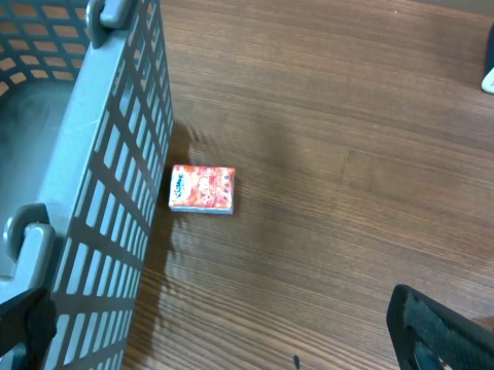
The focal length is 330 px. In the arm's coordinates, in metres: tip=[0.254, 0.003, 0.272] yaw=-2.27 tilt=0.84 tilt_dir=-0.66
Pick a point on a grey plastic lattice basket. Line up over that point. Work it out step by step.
Grey plastic lattice basket: at (13, 138)
Where the gripper would land: (230, 315)
Offset right in the picture ≈ -0.270 m
Offset up in the picture ≈ 0.204 m
Picture right, in the arm's axes = (cos(yaw), sin(yaw)) = (cos(-2.27), sin(-2.27)) = (-0.644, -0.765)
Picture up, in the arm's axes = (-sin(yaw), cos(yaw)) = (0.765, -0.644)
Move = offset right × picture right + offset up × picture up = -0.270 × (-0.644, -0.765) + 0.204 × (0.765, -0.644) = (0.330, 0.075) m
Target = tip + move = (0.254, 0.003) + (0.330, 0.075) = (0.584, 0.078) m
Distance to move = √(0.330² + 0.075²) = 0.338 m
Lined up already (within 0.02 m)? 0.338 ≥ 0.02, so no
